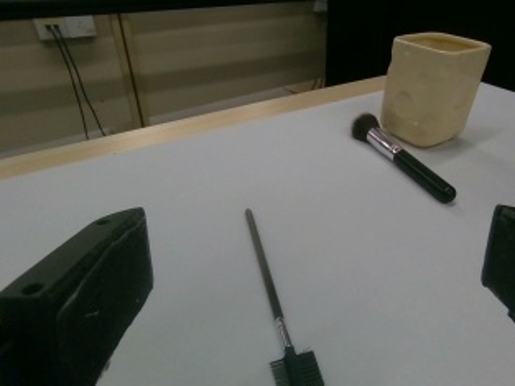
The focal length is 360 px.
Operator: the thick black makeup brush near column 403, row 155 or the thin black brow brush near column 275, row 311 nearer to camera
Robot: Closer: the thin black brow brush
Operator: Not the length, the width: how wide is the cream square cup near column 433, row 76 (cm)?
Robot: I'd estimate 9.5 centimeters.
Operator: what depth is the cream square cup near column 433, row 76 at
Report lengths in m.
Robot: I'd estimate 0.363 meters.
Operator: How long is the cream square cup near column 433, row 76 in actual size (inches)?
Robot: I make the cream square cup near column 433, row 76 about 5.4 inches.
